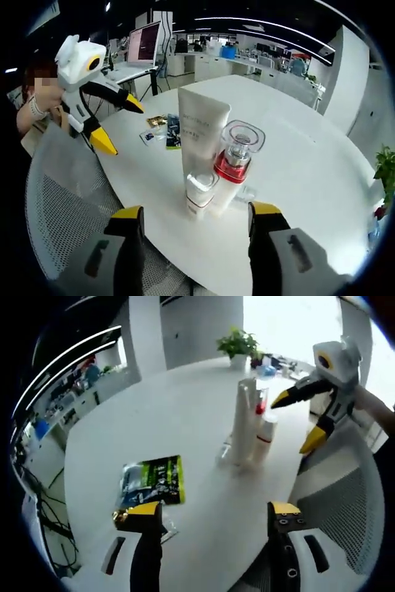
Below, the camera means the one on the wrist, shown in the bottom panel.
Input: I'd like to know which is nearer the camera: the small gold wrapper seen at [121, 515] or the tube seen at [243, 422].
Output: The nearer one is the tube.
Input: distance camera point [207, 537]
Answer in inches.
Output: The camera is 7.0in from point [207, 537].
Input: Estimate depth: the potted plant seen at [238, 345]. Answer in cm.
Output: Its depth is about 75.8cm.
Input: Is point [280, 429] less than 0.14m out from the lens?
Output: No.
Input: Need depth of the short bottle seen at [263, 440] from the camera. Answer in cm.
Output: Depth: 20.9cm.
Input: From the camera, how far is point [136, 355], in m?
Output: 1.681m.
